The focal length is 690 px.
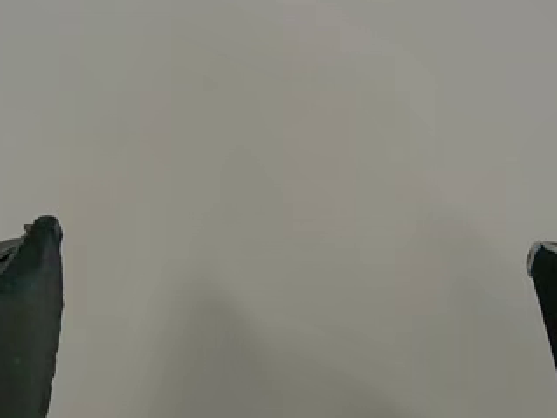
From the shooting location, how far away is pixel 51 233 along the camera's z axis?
0.098 meters

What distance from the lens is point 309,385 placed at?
0.431 ft

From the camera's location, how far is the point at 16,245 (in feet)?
0.281

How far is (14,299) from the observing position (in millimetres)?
79

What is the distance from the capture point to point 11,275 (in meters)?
0.079

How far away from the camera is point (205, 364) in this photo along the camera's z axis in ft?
0.448

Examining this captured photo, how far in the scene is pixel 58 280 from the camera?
0.328ft

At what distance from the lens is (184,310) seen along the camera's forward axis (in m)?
0.146

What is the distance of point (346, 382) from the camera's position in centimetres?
13.1
